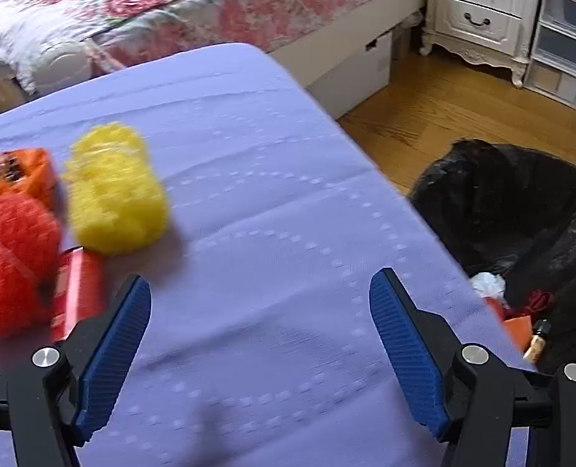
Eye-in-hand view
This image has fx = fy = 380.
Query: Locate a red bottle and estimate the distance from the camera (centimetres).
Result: x=77, y=288, 15 cm
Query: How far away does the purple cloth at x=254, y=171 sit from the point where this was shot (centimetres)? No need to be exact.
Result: 22 cm.
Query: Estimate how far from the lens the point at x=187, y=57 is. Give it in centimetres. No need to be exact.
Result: 34 cm.
